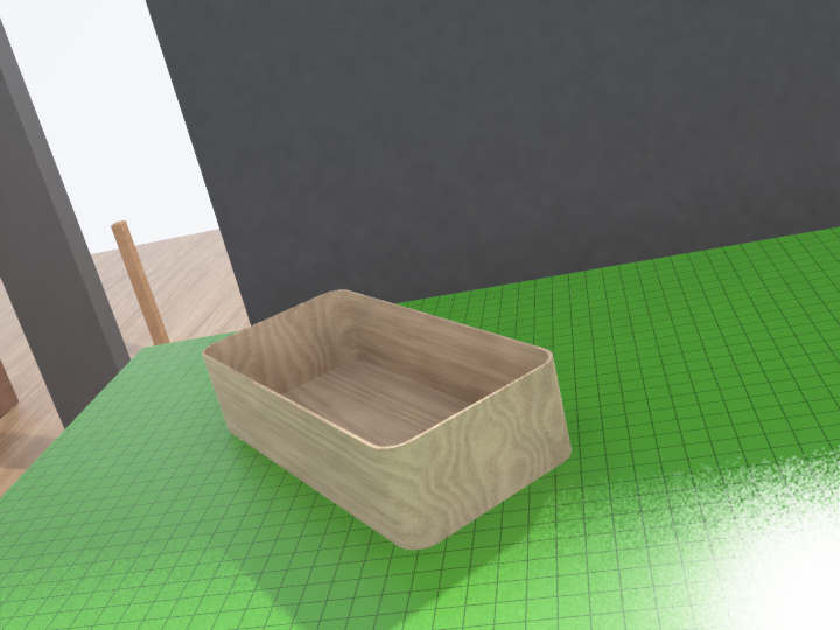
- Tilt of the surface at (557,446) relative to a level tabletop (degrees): 90°
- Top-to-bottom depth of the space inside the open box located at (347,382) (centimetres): 5.7 centimetres
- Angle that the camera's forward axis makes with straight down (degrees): 69°
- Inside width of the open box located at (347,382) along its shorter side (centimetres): 11.3 centimetres
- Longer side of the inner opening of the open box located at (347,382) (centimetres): 23.7 centimetres
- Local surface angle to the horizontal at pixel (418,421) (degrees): 0°
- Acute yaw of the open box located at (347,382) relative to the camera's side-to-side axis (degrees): 54°
